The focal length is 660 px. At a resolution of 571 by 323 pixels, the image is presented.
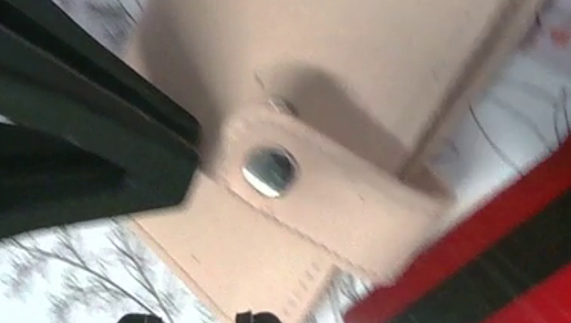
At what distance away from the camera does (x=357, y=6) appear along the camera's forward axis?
125mm

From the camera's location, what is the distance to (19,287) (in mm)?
222

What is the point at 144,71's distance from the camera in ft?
0.52

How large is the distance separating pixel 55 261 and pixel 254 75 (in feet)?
0.36

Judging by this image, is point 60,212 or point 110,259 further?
point 110,259

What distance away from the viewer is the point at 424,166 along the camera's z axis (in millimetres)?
134

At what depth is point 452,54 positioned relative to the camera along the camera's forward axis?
0.387 ft

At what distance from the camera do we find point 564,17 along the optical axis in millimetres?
122

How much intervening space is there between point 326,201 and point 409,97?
24 millimetres

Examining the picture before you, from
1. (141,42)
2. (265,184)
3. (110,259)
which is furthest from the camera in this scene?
(110,259)

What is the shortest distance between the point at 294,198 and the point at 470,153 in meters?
0.04

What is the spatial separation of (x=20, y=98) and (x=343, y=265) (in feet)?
0.23

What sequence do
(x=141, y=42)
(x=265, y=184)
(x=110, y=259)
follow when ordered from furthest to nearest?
(x=110, y=259) → (x=141, y=42) → (x=265, y=184)

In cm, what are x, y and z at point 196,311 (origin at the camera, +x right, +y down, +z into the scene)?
(-2.4, 4.0, 17.9)

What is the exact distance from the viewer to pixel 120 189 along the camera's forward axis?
0.14 meters

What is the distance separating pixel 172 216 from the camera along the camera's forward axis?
16.1 centimetres

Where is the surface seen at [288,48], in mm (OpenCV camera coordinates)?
(0, -23, 134)

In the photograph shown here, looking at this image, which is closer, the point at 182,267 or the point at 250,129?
the point at 250,129

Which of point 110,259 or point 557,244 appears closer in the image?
point 557,244

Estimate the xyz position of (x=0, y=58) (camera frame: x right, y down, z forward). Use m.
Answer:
(-0.051, -0.018, 0.110)

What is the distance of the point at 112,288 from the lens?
0.20 m

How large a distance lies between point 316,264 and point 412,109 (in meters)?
0.04
